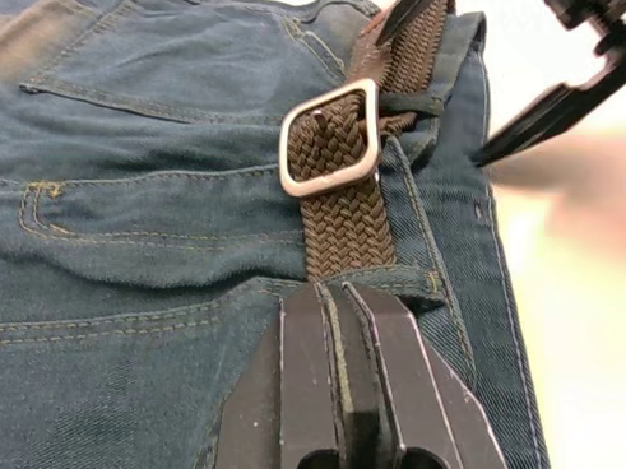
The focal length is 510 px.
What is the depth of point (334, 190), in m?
0.206
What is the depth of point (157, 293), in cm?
20.0
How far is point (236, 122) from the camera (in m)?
0.276
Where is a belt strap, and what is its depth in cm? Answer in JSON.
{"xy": [346, 224], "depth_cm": 19.9}
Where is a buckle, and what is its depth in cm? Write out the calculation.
Location: (346, 176)
Endpoints: (279, 154), (378, 124)
Size in the image = sqrt((378 - 279)^2 + (154 - 124)^2) = 103 px
Physical size ≈ 4.4 cm
Depth = focal length * physical size / size in the image = 510 * 4.4 / 103 = 21.8 cm
